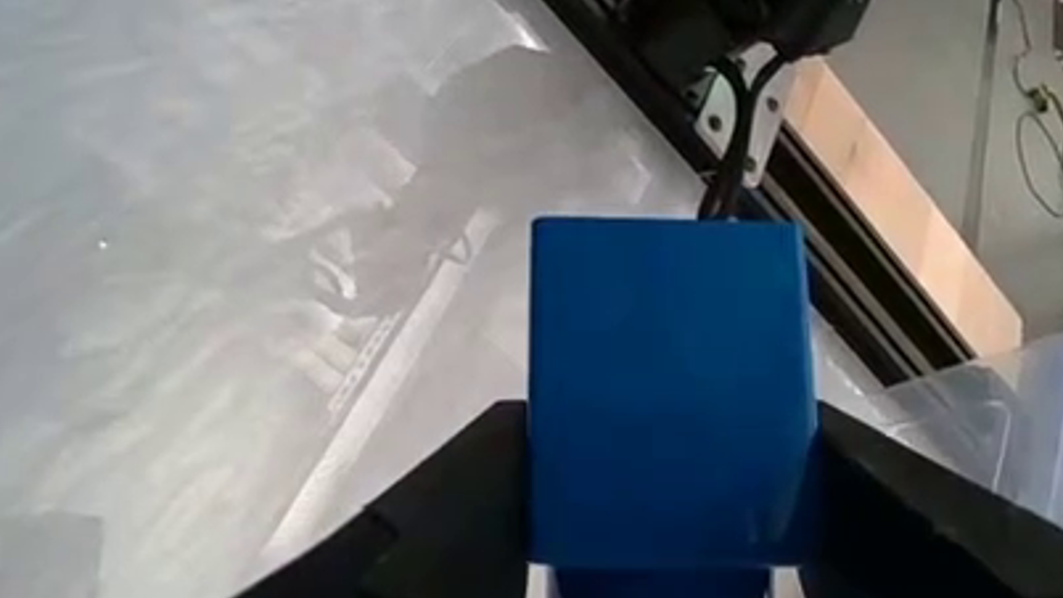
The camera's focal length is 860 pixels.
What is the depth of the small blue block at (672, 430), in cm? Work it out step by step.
Physical span ~ 3.8 cm
Edges: (672, 220), (672, 567)
Apparent span = 567 - 220 = 347 px
Depth = focal length * physical span / apparent span = 860 * 3.8 / 347 = 9.4 cm
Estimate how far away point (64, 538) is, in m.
0.233
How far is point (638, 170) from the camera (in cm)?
43.8
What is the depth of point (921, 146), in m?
2.600
